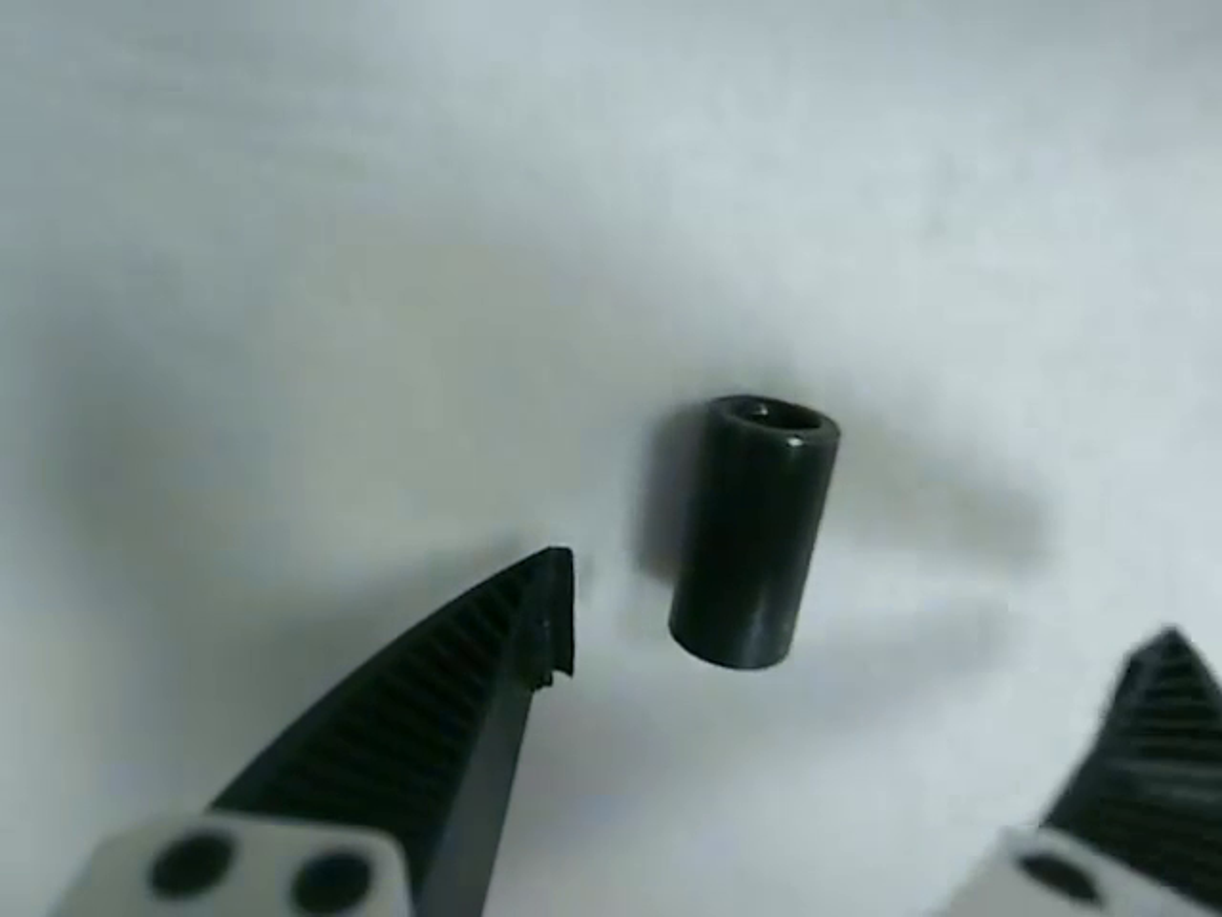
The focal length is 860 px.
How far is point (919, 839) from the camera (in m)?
0.141
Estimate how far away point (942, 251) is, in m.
0.110
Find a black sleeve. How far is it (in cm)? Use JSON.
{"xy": [755, 533], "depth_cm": 10.6}
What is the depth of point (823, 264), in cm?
11.1
